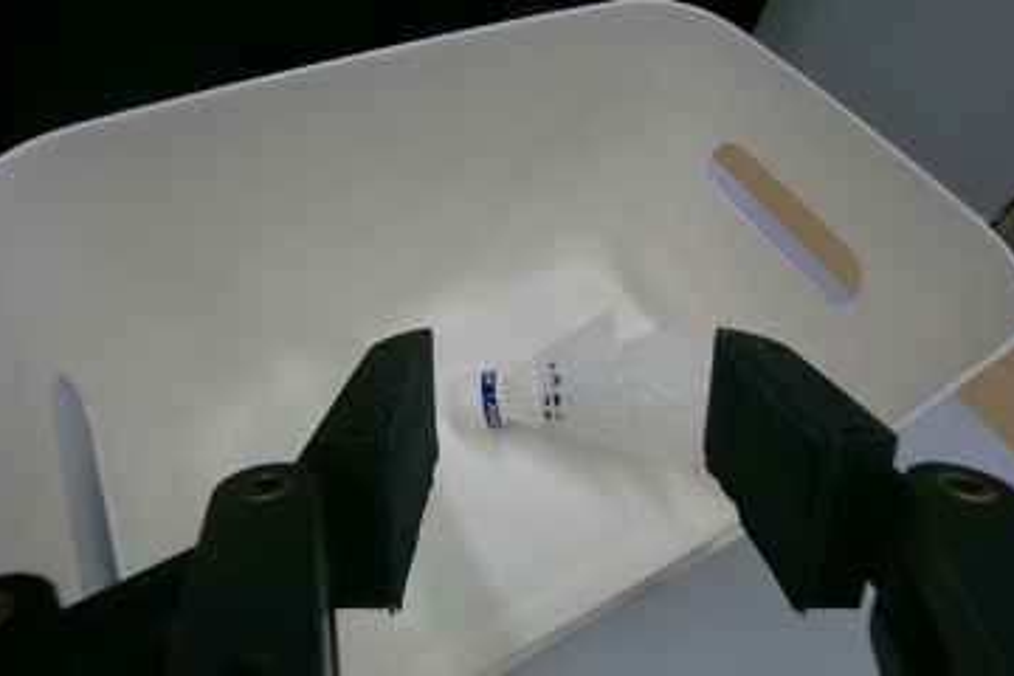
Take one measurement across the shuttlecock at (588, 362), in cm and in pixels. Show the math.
Physical size ≈ 5.4 cm
Opposite edges: (575, 439), (596, 317)
Apparent size = √((596 - 575)² + (439 - 317)²) = 124 px
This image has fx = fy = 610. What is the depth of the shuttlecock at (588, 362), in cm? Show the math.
Depth = focal length × physical size / apparent size = 610 × 5.4 / 124 = 26.6 cm
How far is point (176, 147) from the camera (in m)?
0.190
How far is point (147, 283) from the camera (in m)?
0.214
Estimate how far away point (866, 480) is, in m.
0.070
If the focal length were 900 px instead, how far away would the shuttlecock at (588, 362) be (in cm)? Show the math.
Depth = focal length × physical size / apparent size = 900 × 5.4 / 124 = 39.2 cm
